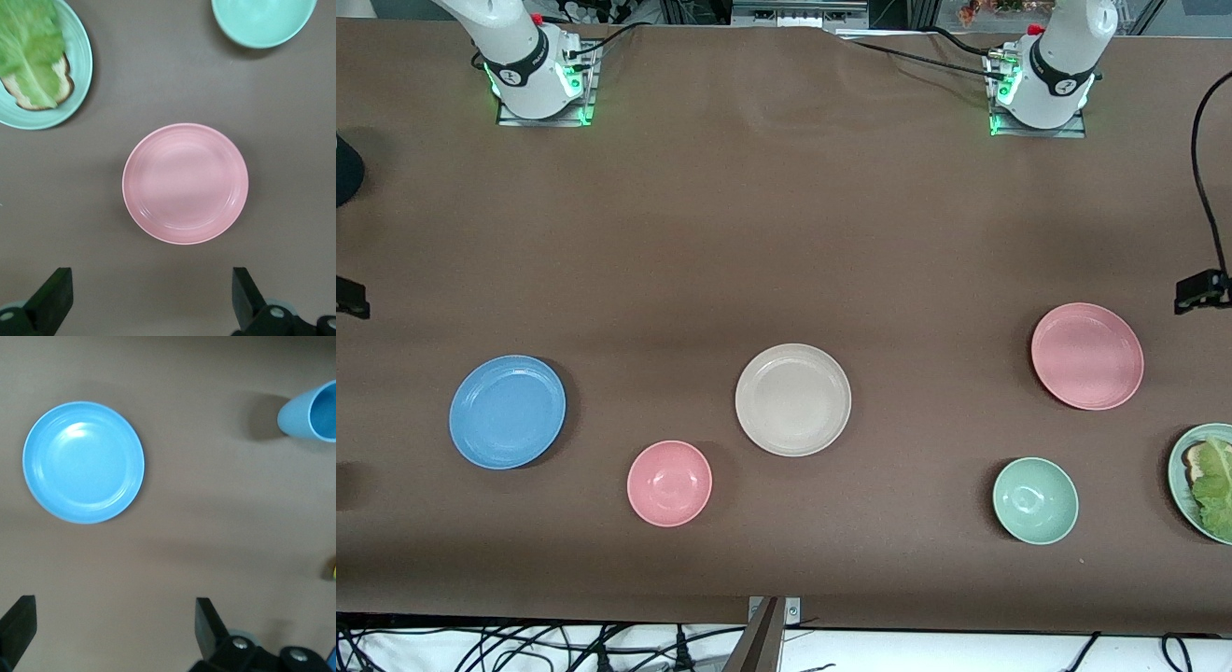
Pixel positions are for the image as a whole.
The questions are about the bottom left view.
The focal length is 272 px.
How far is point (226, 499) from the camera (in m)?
0.49
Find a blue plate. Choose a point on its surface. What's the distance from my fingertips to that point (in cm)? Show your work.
Where the fingertips would meet: at (118, 603), depth ≈ 16.4 cm
Blue plate: at (83, 462), depth ≈ 46.3 cm
Forward = object depth - fingertip depth = 46.3 - 16.4 = 29.9 cm
Right of the fingertips ≈ -7.9 cm
Down from the fingertips ≈ -13.3 cm
Distance = sqrt(forward^2 + right^2 + down^2) = sqrt(29.9^2 + (-7.9)^2 + (-13.3)^2) = 33.7 cm
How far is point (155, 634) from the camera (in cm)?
54.5
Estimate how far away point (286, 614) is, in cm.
54.0
